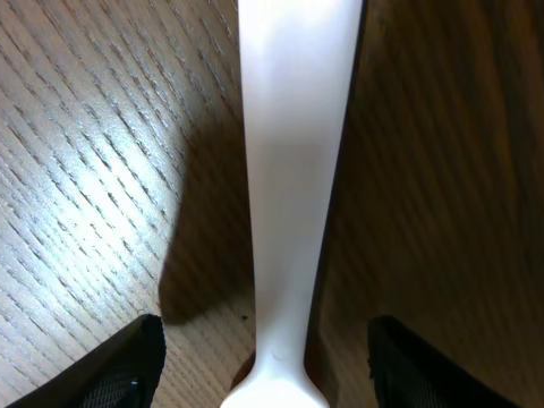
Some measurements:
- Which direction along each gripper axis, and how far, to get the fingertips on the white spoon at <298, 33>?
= right: 0.8 cm; up: 7.1 cm; forward: 0.8 cm
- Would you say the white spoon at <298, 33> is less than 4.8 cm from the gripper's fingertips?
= no
